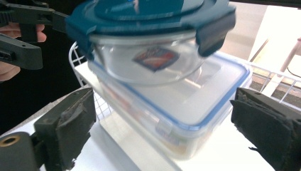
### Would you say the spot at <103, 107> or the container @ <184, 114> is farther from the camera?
spot at <103, 107>

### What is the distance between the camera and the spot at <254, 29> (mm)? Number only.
1337

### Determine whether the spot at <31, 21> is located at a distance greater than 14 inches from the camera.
nope

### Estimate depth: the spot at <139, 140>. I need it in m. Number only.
0.395

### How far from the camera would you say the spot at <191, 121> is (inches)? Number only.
5.1

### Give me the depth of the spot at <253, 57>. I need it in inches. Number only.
64.1

